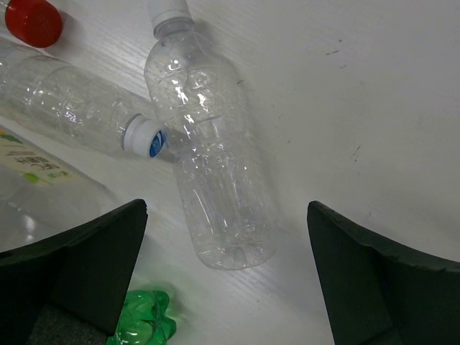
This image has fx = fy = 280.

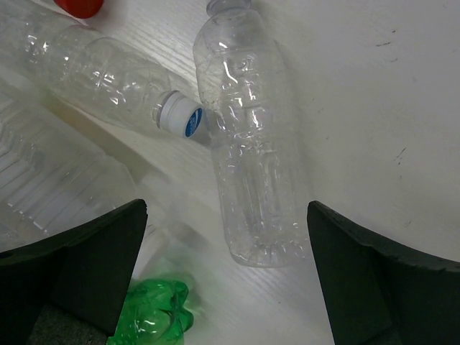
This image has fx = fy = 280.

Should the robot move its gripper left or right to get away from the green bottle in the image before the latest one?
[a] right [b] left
[a]

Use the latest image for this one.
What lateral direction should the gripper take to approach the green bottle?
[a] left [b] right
[a]

